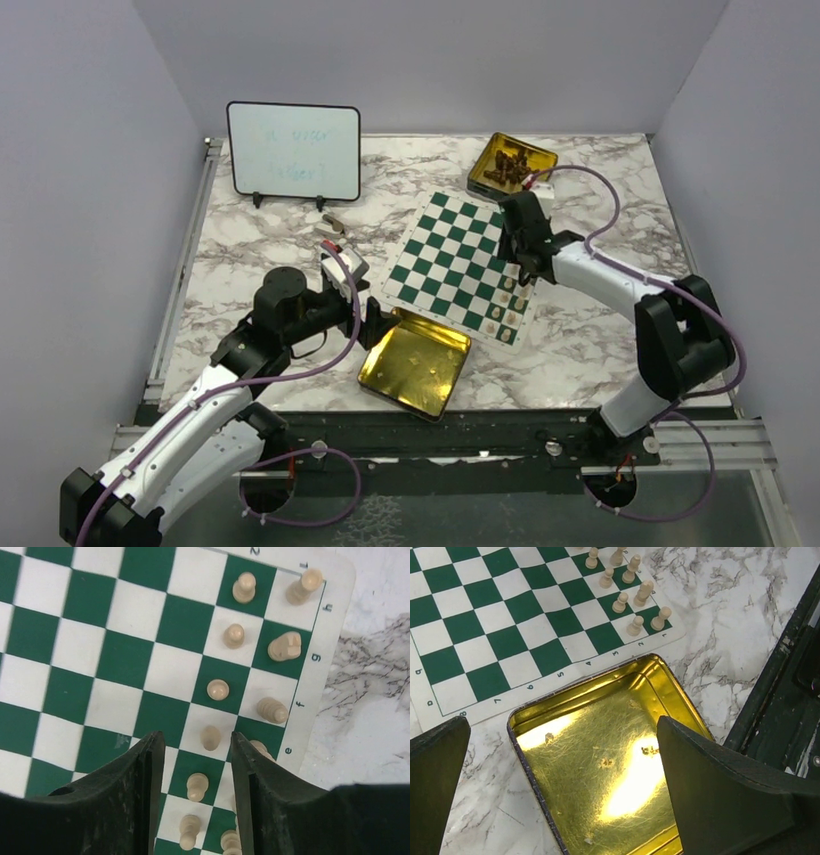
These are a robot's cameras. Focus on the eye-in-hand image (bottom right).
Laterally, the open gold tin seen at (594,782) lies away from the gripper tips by 2.4cm to the right.
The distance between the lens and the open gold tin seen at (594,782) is 31.3cm.
